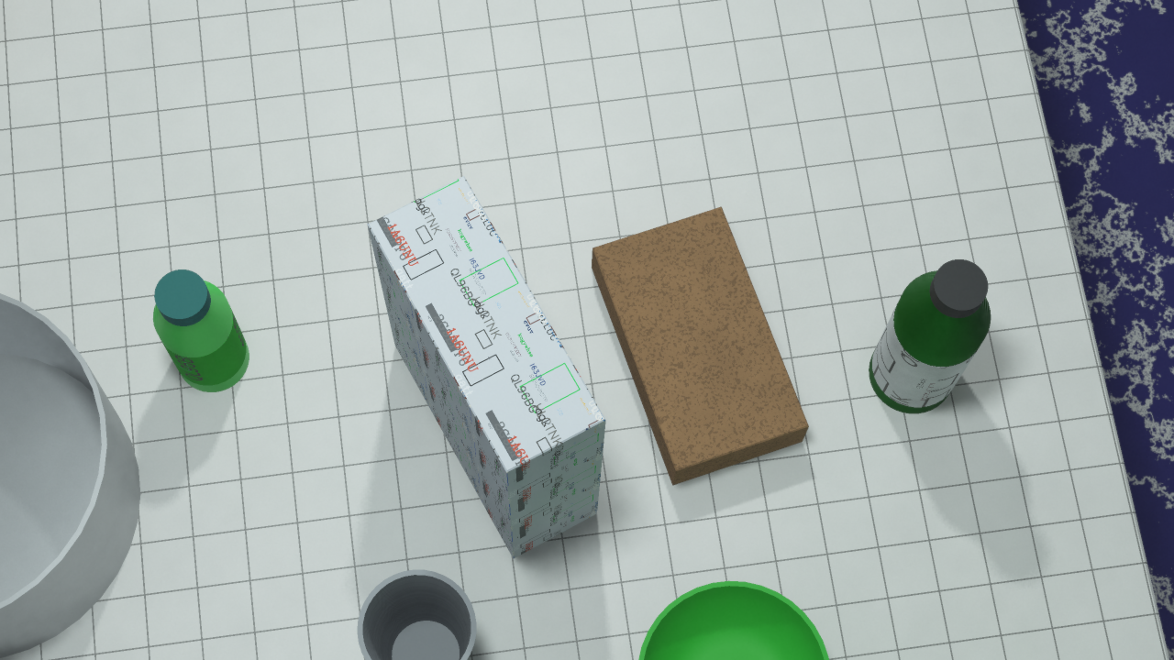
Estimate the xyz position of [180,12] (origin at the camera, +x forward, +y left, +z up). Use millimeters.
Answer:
(1355, 268, 210)

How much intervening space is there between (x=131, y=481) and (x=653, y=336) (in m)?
0.324

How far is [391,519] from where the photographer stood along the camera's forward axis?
125.0 centimetres

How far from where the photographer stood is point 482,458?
3.679 feet

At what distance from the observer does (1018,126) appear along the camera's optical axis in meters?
1.340

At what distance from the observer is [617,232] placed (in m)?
1.312

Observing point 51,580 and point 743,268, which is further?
point 743,268

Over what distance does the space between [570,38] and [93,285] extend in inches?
13.69

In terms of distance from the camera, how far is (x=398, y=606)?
118.7 cm

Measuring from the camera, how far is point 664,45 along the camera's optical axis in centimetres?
135.4

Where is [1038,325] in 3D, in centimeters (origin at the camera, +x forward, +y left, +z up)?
(129.6, -28.5, 0.3)

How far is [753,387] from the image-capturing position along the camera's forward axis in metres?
1.242

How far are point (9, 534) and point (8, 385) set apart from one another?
0.095 m

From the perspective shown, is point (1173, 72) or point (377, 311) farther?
point (1173, 72)

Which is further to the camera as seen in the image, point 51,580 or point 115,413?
point 115,413

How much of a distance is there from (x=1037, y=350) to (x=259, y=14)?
55.0 centimetres

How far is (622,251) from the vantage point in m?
1.269
